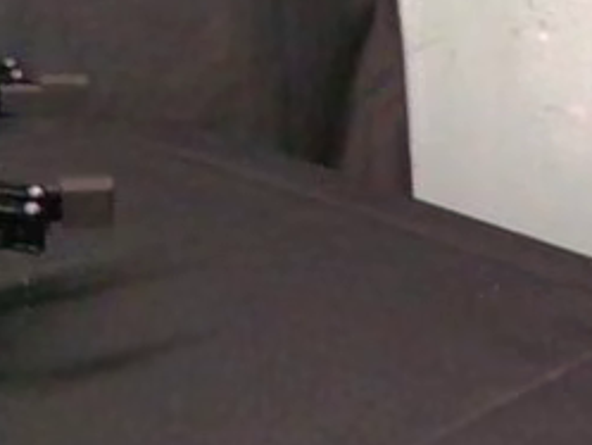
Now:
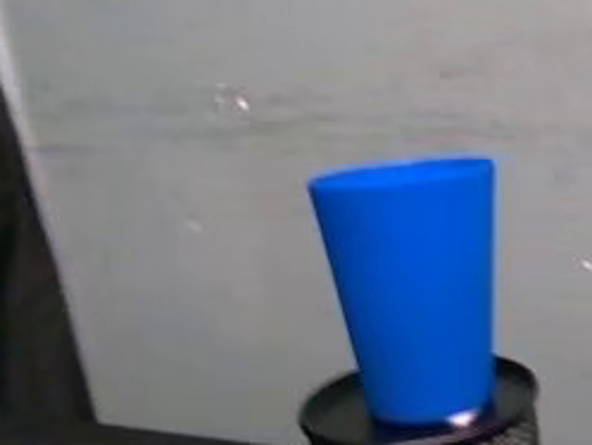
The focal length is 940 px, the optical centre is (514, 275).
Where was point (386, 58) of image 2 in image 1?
out of view
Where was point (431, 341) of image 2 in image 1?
out of view
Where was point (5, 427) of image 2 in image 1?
[361, 193]
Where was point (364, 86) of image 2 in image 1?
out of view
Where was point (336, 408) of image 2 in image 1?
out of view
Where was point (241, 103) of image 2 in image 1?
out of view
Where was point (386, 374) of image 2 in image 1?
out of view
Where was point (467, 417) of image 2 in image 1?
out of view
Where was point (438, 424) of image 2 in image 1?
out of view
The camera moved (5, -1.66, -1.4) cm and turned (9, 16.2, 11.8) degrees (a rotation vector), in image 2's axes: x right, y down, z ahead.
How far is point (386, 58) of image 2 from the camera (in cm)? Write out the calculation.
Same point in image 1: out of view, so can't triangulate
Estimated depth ≈ 76.0 cm
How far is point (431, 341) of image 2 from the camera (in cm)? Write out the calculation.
Same point in image 1: out of view, so can't triangulate
Estimated depth ≈ 30.1 cm
